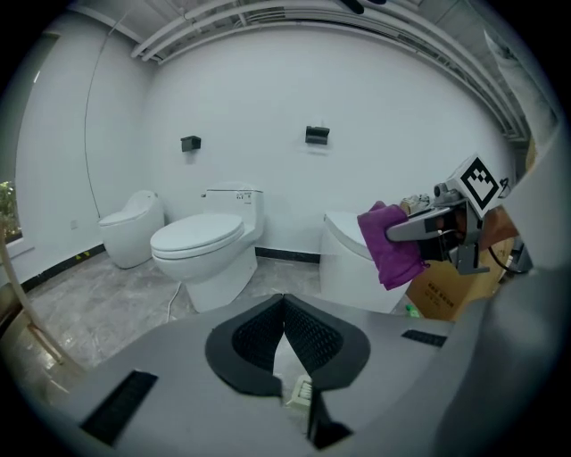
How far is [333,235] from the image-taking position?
2.107ft

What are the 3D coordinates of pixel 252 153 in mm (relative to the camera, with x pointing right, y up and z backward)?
(-253, 619, -1002)

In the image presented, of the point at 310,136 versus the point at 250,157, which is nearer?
the point at 310,136

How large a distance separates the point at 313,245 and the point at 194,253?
3.148ft

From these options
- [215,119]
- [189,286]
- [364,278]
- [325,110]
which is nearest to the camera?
[364,278]

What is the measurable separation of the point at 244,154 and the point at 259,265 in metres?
0.940

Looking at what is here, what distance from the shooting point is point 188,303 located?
61.0 centimetres

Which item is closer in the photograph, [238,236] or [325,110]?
[238,236]

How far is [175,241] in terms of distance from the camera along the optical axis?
39.4 cm

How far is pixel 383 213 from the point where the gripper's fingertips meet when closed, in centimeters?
17.9

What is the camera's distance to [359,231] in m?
0.528

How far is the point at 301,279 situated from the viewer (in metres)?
0.951

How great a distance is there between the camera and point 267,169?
1.028 m

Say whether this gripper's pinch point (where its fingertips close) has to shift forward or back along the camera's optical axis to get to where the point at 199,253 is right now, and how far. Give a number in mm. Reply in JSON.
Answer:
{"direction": "forward", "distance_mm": 299}

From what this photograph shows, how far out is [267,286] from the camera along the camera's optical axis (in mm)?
856

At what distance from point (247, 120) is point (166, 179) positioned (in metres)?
1.079

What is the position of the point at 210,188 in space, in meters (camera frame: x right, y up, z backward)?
(-0.503, 0.277, -0.829)

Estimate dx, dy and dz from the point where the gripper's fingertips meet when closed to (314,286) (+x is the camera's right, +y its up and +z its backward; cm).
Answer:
(20.5, -34.8, -76.7)

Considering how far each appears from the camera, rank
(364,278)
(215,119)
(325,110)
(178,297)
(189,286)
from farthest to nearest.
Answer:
(215,119)
(325,110)
(178,297)
(189,286)
(364,278)

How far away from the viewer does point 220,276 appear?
0.625 m

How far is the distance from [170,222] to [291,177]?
1.437 metres

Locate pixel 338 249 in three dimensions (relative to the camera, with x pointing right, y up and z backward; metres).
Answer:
(0.242, -0.090, -0.566)

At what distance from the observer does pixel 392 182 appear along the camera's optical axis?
3.060 ft

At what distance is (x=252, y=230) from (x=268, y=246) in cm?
48.2

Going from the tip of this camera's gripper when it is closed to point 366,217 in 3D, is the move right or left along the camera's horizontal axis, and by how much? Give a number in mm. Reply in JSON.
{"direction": "right", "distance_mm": 127}

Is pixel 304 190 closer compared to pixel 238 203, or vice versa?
pixel 238 203

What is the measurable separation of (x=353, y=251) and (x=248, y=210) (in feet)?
2.051
